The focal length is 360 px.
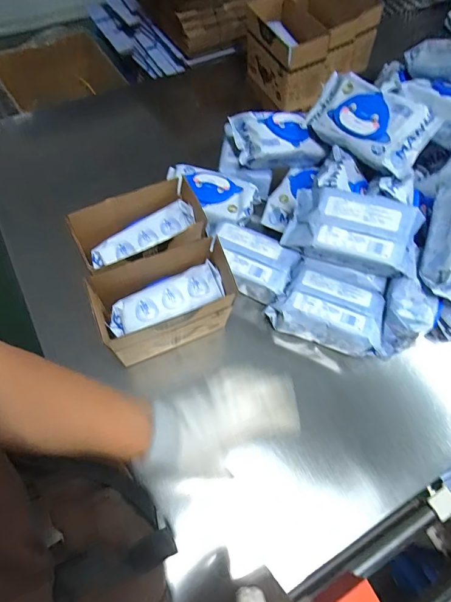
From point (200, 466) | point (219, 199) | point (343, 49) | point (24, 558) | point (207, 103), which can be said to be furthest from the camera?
point (207, 103)

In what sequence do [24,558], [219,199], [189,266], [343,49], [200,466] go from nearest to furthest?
[24,558]
[200,466]
[189,266]
[219,199]
[343,49]

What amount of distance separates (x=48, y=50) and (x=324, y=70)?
0.93 metres

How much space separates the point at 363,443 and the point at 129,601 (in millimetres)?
399

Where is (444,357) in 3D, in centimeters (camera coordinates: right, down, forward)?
(44.6, 11.6, 73.4)

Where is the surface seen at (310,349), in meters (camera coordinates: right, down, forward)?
(0.158, 0.089, 0.664)

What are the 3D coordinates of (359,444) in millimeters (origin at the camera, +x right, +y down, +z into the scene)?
(214, 229, 574)

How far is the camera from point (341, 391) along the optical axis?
622mm

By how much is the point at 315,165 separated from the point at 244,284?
1.000ft

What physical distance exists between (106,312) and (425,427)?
537 millimetres

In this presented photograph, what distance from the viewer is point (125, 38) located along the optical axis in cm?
121.3

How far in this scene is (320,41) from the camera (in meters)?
0.81

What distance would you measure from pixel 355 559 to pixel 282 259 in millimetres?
467

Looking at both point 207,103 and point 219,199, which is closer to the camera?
point 219,199

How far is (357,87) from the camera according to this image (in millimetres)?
630

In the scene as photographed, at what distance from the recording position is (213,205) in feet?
2.26

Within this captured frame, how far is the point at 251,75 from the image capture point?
38.12 inches

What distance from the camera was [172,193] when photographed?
23.44 inches

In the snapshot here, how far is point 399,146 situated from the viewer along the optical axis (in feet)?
1.99

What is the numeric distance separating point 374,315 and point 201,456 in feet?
1.24

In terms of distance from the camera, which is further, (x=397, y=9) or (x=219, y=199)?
(x=397, y=9)

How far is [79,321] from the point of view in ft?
2.18

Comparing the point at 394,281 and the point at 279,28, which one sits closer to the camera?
the point at 394,281
